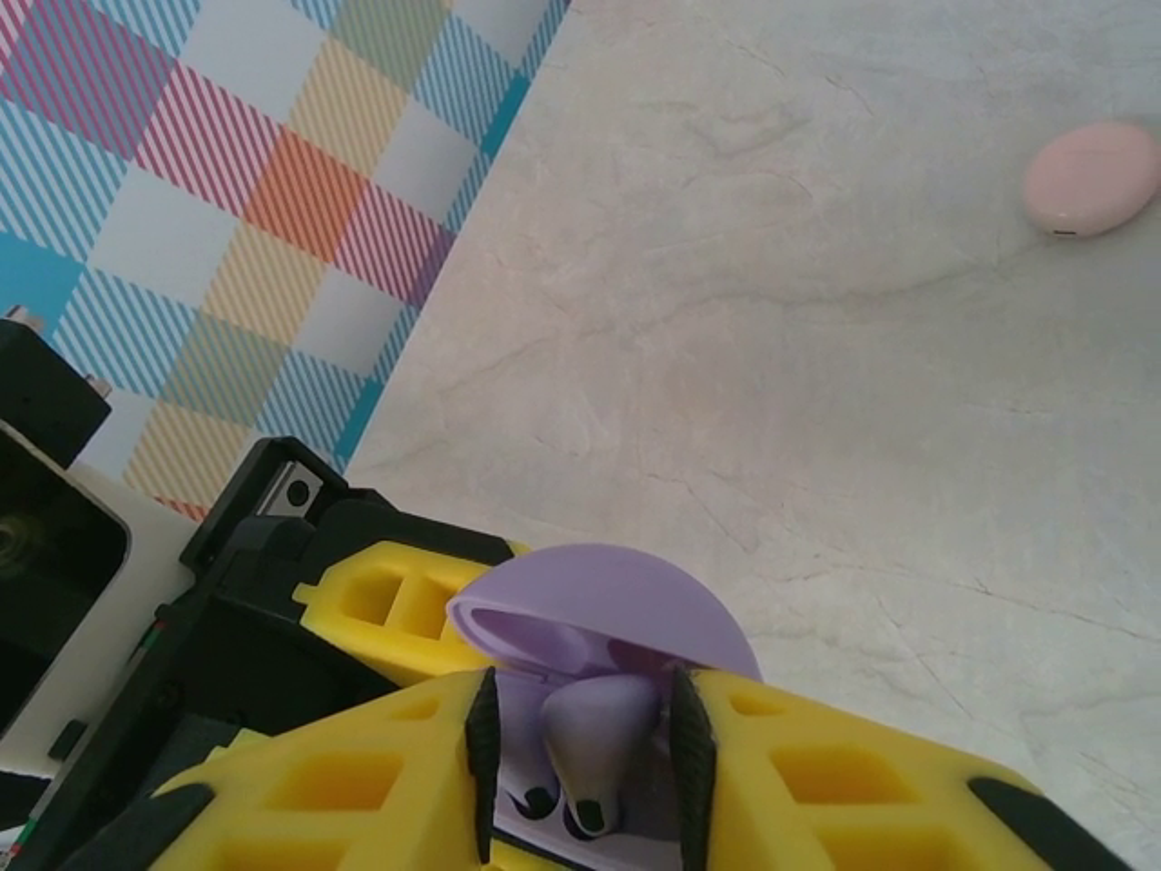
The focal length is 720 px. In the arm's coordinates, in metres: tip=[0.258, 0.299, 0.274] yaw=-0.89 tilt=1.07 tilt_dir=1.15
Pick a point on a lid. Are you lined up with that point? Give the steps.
Lid: at (570, 608)
Where the gripper would land if lowered vertically: (599, 708)
Gap right in the picture ≈ 0.001 m
Gap up in the picture ≈ 0.012 m
Picture right, in the arm's axes = (cos(yaw), sin(yaw)) = (cos(-0.89), sin(-0.89)) = (0.629, -0.777)
Picture up, in the arm's axes = (-sin(yaw), cos(yaw)) = (0.777, 0.629)
Move = gap right × picture right + gap up × picture up = 0.001 × (0.629, -0.777) + 0.012 × (0.777, 0.629) = (0.010, 0.007) m
New position = tip + move = (0.258, 0.299) + (0.010, 0.007) = (0.268, 0.306) m
Distance to move = √(0.010² + 0.007²) = 0.012 m
Lined up (within 0.02 m)? 0.012 < 0.02, so yes
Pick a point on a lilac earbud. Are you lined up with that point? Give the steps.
Lilac earbud: at (599, 721)
Where the gripper would land if lowered vertically: (599, 708)
Gap right in the picture ≈ -0.001 m
Gap up in the picture ≈ -0.001 m
Picture right, in the arm's axes = (cos(yaw), sin(yaw)) = (cos(-0.89), sin(-0.89)) = (0.629, -0.777)
Picture up, in the arm's axes = (-sin(yaw), cos(yaw)) = (0.777, 0.629)
Move = gap right × picture right + gap up × picture up = -0.001 × (0.629, -0.777) + (-0.001) × (0.777, 0.629) = (-0.001, 0.000) m
New position = tip + move = (0.258, 0.299) + (-0.001, 0.000) = (0.257, 0.299) m
Distance to move = √((-0.001)² + 0.000²) = 0.001 m
Lined up (within 0.02 m)? 0.001 < 0.02, so yes
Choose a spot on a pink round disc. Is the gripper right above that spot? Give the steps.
Pink round disc: at (1094, 176)
Where the gripper would land if lowered vertically: (599, 708)
Gap right in the picture ≈ 0.087 m
Gap up in the picture ≈ 0.219 m
Picture right, in the arm's axes = (cos(yaw), sin(yaw)) = (cos(-0.89), sin(-0.89)) = (0.629, -0.777)
Picture up, in the arm's axes = (-sin(yaw), cos(yaw)) = (0.777, 0.629)
Move = gap right × picture right + gap up × picture up = 0.087 × (0.629, -0.777) + 0.219 × (0.777, 0.629) = (0.225, 0.070) m
New position = tip + move = (0.258, 0.299) + (0.225, 0.070) = (0.483, 0.369) m
Distance to move = √(0.225² + 0.070²) = 0.236 m
Lined up (within 0.02 m)? 0.236 ≥ 0.02, so no
